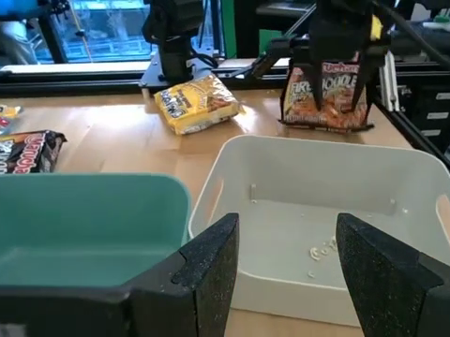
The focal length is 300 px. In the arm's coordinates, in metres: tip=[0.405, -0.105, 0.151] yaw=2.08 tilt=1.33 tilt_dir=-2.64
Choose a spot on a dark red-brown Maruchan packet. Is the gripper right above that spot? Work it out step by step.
Dark red-brown Maruchan packet: pixel (17, 153)
Where the gripper would land: below the picture
Error right in the picture ≈ -0.284 m
Error up in the picture ≈ 0.217 m
Picture right, in the arm's axes = (cos(yaw), sin(yaw)) = (cos(2.08), sin(2.08)) = (-0.487, 0.873)
Picture up, in the arm's axes = (-sin(yaw), cos(yaw)) = (-0.873, -0.487)
Move = error right × picture right + error up × picture up = -0.284 × (-0.487, 0.873) + 0.217 × (-0.873, -0.487) = (-0.051, -0.354) m
Target = tip + move = (0.405, -0.105) + (-0.051, -0.354) = (0.354, -0.459) m
Distance to move = √((-0.051)² + (-0.354)²) = 0.358 m
Lined up (within 0.02 m)? 0.358 ≥ 0.02, so no
